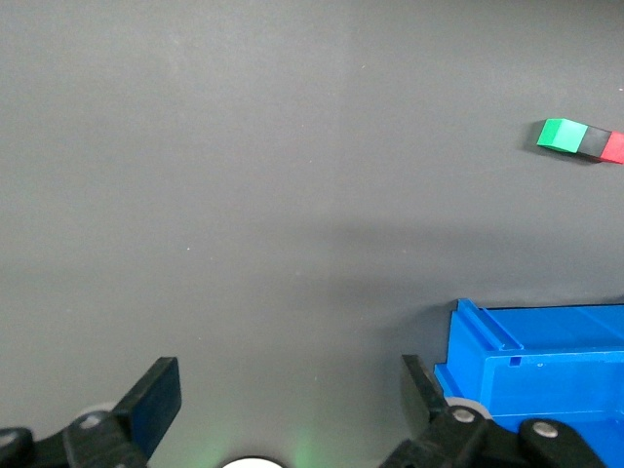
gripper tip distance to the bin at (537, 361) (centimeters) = 39.6
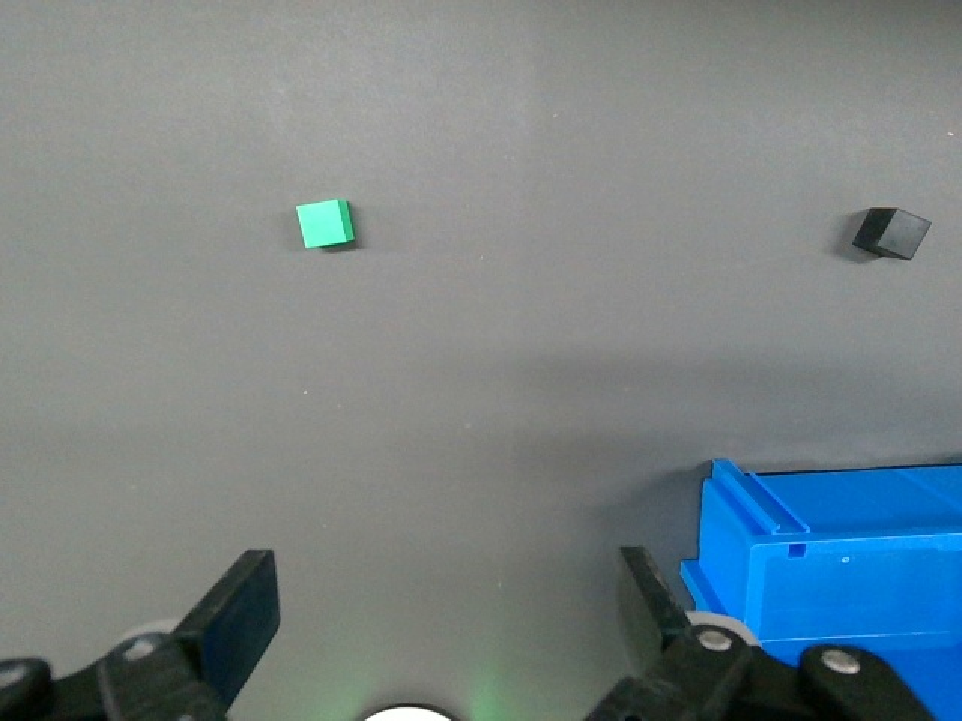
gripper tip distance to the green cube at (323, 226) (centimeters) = 38.9
